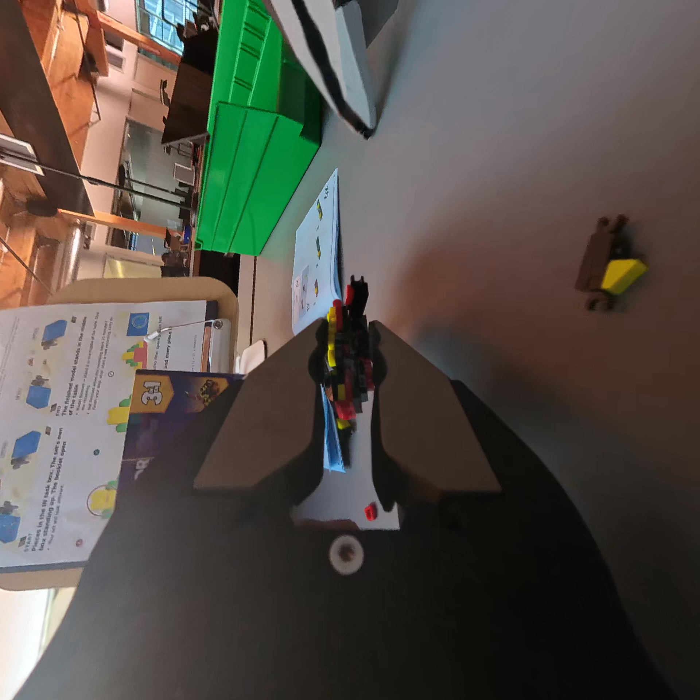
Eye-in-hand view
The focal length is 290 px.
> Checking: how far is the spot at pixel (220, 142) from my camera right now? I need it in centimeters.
Depth: 29.1 centimeters.
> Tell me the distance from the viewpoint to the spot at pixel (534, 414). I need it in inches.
4.1 inches or so.
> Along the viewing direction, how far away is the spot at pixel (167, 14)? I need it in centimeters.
Close to 489.0 centimeters.
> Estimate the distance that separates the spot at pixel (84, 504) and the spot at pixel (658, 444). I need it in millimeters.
Roughly 447 millimeters in a straight line.
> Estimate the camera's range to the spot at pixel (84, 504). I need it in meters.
About 0.306 meters.
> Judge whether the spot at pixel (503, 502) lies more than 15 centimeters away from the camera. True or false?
false
